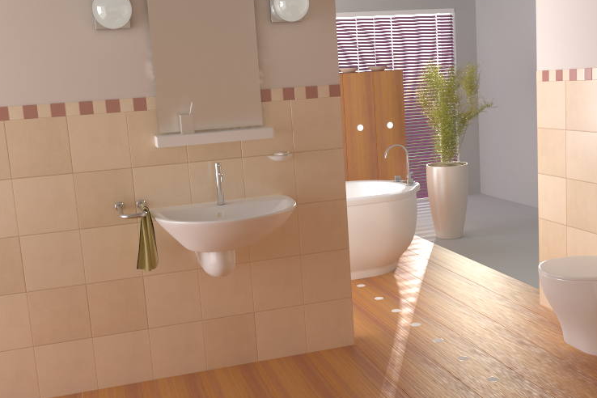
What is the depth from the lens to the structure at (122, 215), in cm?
327.8
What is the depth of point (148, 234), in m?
3.267
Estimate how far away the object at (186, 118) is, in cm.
338.5
